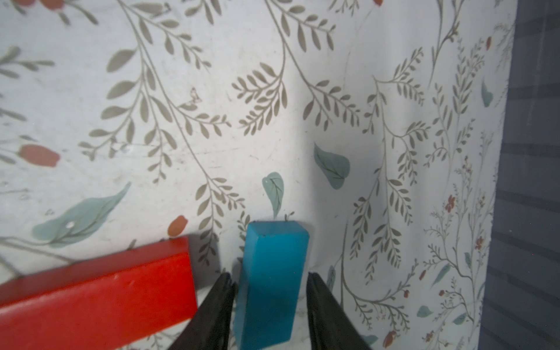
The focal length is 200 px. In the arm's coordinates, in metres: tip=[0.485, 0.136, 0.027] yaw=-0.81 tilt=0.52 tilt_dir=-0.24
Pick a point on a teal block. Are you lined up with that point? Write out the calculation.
Teal block: pixel (274, 267)
Going straight down, the gripper lands at: (272, 282)
Error right in the picture ≈ 0.001 m
Error up in the picture ≈ 0.008 m
Picture right, in the arm's axes = (cos(yaw), sin(yaw)) = (cos(-0.81), sin(-0.81)) = (0.689, -0.724)
Picture up, in the arm's axes = (-sin(yaw), cos(yaw)) = (0.724, 0.689)
Move = error right × picture right + error up × picture up = 0.001 × (0.689, -0.724) + 0.008 × (0.724, 0.689) = (0.006, 0.005) m
Goal = tip + move = (0.485, 0.136) + (0.006, 0.005) = (0.491, 0.141) m
Length of the move = √(0.006² + 0.005²) = 0.008 m
Lined up (within 0.02 m)? 0.008 < 0.02, so yes
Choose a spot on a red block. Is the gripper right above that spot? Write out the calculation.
Red block: pixel (97, 299)
Going straight down, the gripper lands at: (272, 282)
Error right in the picture ≈ -0.066 m
Error up in the picture ≈ 0.013 m (measured parallel to the ground, though from here the point appears below the landing spot)
Picture right, in the arm's axes = (cos(yaw), sin(yaw)) = (cos(-0.81), sin(-0.81)) = (0.689, -0.724)
Picture up, in the arm's axes = (-sin(yaw), cos(yaw)) = (0.724, 0.689)
Move = error right × picture right + error up × picture up = -0.066 × (0.689, -0.724) + 0.013 × (0.724, 0.689) = (-0.036, 0.057) m
Goal = tip + move = (0.485, 0.136) + (-0.036, 0.057) = (0.449, 0.193) m
Length of the move = √((-0.036)² + 0.057²) = 0.067 m
Lined up (within 0.02 m)? 0.067 ≥ 0.02, so no
